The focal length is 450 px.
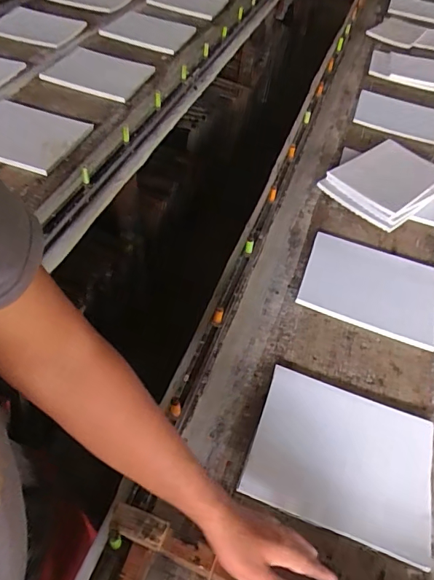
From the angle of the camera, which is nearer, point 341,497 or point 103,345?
point 103,345

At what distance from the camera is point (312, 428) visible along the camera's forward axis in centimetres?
71.6

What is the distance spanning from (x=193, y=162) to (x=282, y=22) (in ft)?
3.704

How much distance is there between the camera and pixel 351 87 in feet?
4.494

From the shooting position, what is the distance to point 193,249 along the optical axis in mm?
1540

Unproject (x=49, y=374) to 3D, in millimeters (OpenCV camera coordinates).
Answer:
(-152, 77, 410)

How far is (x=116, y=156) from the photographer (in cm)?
101.3

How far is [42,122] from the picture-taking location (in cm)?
108.4

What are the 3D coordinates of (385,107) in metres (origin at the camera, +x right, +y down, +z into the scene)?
(0.521, -0.564, 1.391)

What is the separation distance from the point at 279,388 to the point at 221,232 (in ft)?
3.048

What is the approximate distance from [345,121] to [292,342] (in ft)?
2.475

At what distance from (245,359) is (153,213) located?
0.903 meters

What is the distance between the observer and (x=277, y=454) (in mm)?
685

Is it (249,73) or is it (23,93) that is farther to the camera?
(249,73)

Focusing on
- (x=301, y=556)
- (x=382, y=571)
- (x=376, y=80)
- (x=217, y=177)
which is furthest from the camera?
(x=217, y=177)

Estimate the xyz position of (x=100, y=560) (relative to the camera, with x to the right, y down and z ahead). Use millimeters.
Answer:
(-145, 337, 562)

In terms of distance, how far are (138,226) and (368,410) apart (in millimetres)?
925

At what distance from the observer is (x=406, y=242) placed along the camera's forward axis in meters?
1.011

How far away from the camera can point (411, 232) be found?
1.031 meters

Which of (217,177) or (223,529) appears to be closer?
(223,529)

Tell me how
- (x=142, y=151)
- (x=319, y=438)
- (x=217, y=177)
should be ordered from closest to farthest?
(x=319, y=438) → (x=142, y=151) → (x=217, y=177)

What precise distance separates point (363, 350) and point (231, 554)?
0.453 m

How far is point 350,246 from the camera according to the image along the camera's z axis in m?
0.981
